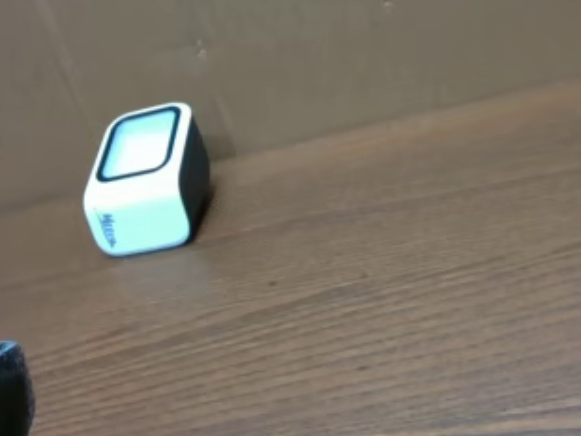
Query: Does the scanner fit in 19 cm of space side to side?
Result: yep
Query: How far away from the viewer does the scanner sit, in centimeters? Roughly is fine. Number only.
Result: 52
